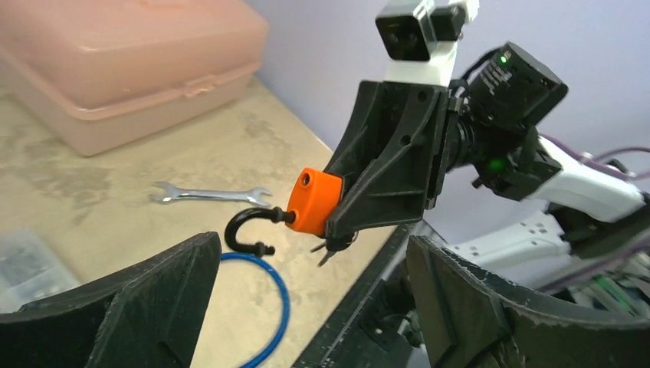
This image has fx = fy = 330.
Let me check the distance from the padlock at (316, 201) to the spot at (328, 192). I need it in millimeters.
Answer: 11 mm
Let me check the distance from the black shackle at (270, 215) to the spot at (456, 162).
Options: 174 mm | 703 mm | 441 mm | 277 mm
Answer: 174 mm
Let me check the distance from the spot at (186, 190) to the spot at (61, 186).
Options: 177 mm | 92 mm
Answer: 177 mm
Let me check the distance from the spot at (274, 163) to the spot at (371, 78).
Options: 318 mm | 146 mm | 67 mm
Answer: 318 mm
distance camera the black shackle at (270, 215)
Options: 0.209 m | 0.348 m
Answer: 0.209 m
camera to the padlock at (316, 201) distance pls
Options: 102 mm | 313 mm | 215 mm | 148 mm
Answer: 215 mm
